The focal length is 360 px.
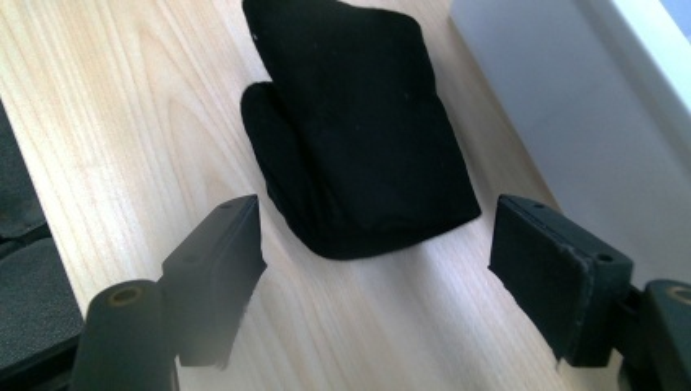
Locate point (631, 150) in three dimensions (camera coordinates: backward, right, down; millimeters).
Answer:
(-101, 82, -13)

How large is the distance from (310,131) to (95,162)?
0.104m

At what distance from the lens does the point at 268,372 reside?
5.64 inches

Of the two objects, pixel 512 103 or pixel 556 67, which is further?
pixel 512 103

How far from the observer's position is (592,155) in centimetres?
11.8

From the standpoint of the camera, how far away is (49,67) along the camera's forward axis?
0.544 feet

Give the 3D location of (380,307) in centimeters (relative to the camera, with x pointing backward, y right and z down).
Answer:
(-14.8, 1.5, 4.7)

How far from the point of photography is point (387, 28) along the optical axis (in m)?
0.140

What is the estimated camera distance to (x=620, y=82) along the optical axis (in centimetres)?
9.5

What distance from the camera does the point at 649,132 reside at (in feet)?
0.305

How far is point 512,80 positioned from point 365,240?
0.293 feet

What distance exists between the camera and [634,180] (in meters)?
0.105

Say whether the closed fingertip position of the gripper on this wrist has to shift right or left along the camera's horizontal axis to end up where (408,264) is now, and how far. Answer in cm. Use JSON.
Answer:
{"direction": "right", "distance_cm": 1.8}

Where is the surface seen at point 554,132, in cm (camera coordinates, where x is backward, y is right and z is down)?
(-13.3, 7.9, -2.4)

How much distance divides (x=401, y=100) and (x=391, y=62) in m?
0.016

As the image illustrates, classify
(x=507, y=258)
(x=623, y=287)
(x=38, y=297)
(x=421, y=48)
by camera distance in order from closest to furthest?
(x=623, y=287) < (x=507, y=258) < (x=421, y=48) < (x=38, y=297)

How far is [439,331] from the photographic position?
146 mm

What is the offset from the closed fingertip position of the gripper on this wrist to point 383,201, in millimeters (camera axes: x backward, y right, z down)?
(-13, 5, -4)

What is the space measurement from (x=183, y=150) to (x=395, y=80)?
9.8 cm

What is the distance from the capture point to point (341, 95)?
13.3 centimetres

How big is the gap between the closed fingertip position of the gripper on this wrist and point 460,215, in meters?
0.042

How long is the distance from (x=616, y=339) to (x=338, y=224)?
0.082 m

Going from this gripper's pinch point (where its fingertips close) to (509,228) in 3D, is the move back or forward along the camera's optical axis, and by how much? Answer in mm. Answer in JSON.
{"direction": "back", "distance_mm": 22}

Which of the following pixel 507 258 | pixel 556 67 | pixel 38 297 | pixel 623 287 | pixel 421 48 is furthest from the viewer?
pixel 38 297

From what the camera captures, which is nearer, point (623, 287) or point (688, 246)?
point (623, 287)

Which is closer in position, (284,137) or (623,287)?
(623,287)

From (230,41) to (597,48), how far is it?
0.147m
